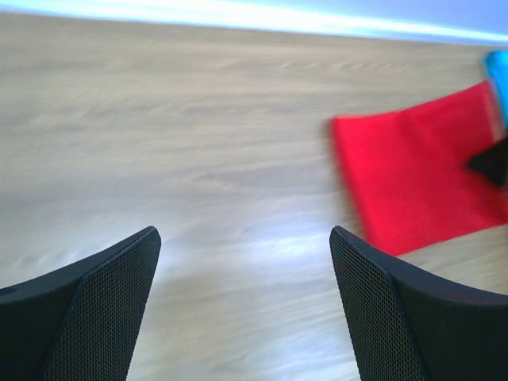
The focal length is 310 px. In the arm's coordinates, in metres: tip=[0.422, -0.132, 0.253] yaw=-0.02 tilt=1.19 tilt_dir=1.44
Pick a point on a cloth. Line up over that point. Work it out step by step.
Cloth: pixel (418, 198)
Where the gripper would land: (197, 266)
Offset right in the image ~ 0.305 m
Offset up in the image ~ 0.100 m
Image right, in the arm's axes = (cos(yaw), sin(yaw)) = (cos(-0.02), sin(-0.02)) = (1.000, -0.020)
Image up, in the arm's axes = (-sin(yaw), cos(yaw)) = (0.020, 1.000)
Move = offset right * image right + offset up * image up = 0.305 * (1.000, -0.020) + 0.100 * (0.020, 1.000) = (0.307, 0.094) m
New position = tip + move = (0.422, -0.132) + (0.307, 0.094) = (0.729, -0.038) m
Length of the move = sqrt(0.307**2 + 0.094**2) = 0.321 m
Lined up to begin with (within 0.02 m)? 0.321 >= 0.02, so no
